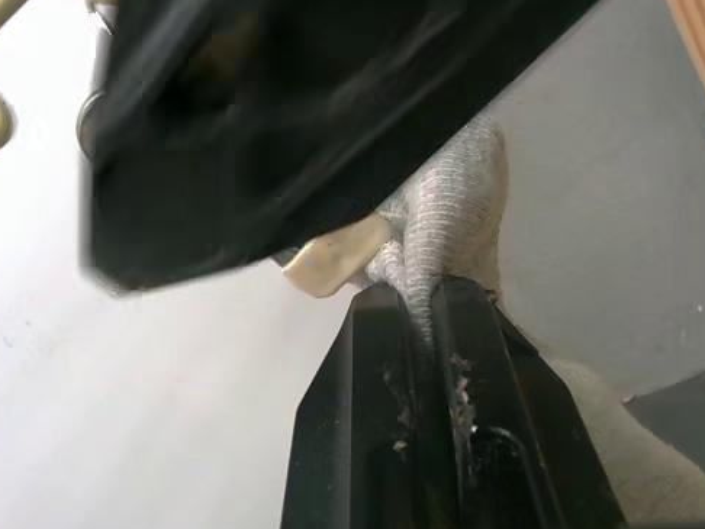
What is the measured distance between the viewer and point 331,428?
69 millimetres

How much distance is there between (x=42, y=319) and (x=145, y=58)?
0.768 meters

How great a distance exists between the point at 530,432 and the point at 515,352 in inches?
0.66

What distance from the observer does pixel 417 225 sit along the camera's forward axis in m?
0.096

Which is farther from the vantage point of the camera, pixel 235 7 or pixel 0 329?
pixel 0 329

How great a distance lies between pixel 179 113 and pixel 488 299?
0.163 ft

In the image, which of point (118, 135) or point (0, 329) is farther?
point (0, 329)

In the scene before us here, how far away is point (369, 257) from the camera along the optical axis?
10.6 cm

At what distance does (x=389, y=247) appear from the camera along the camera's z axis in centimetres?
10.3

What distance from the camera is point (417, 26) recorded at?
6.5cm

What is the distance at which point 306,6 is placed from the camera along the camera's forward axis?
0.200ft

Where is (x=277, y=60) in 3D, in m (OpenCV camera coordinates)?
(-0.008, -0.023, 0.064)

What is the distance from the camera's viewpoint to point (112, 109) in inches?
2.51

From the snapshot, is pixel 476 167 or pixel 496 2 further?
pixel 476 167

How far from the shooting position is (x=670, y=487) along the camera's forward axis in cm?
8.8

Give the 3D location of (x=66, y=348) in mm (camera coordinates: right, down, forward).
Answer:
(-367, 108, 742)

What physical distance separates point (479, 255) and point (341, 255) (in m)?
0.026

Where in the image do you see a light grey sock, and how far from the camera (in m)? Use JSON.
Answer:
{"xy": [460, 216], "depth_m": 0.096}
